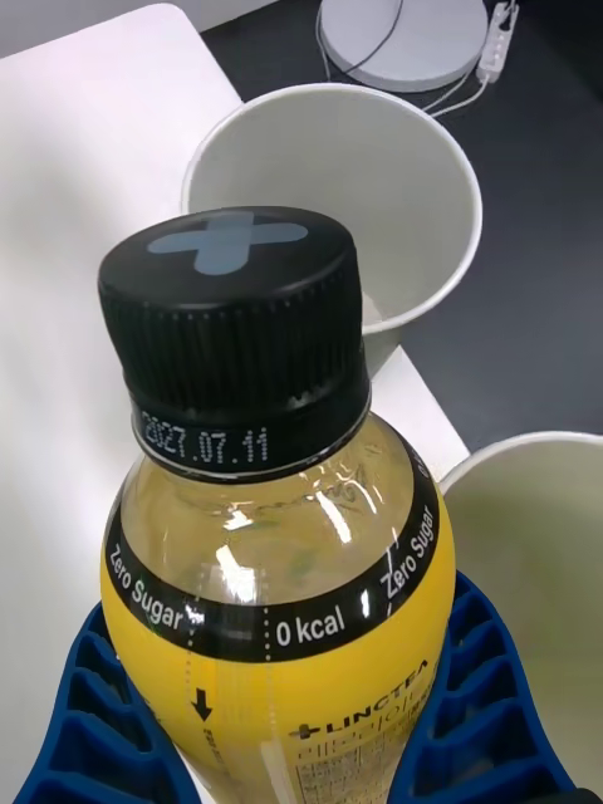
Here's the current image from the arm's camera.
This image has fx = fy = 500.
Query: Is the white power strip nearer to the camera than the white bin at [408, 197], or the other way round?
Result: the white bin
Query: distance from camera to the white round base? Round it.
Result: 161 cm
